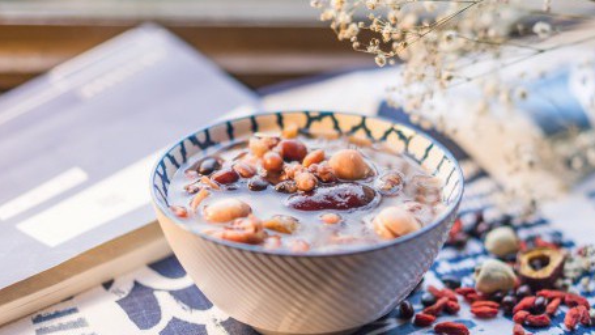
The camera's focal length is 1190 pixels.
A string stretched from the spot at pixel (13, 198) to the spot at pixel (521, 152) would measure 23.8 centimeters.
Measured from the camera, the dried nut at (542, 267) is 50.8 centimeters away.
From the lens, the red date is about 44.3 centimeters away.
